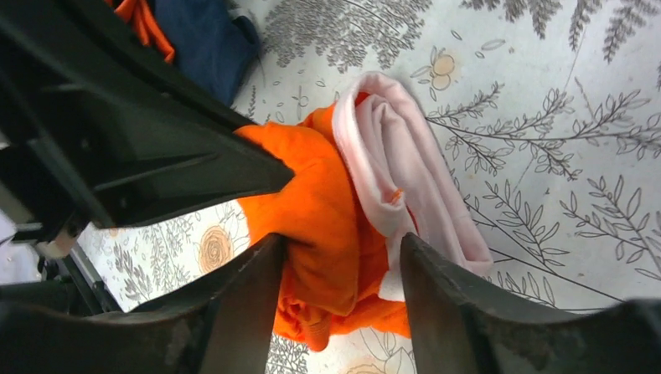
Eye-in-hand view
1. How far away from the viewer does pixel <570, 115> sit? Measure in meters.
0.132 m.
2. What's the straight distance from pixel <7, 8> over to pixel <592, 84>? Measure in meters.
0.184 m.
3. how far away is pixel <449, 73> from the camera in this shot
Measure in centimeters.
16.3 cm.
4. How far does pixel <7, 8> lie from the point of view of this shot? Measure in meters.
0.101 m.
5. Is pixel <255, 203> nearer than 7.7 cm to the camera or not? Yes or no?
No.
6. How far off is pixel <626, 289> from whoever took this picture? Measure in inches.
4.6 in.
